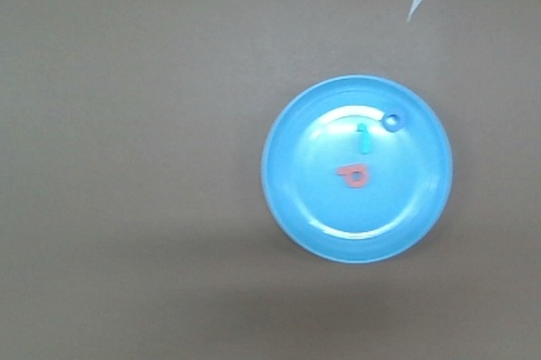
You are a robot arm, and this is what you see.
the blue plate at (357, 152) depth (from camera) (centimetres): 54
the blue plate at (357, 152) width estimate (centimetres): 20
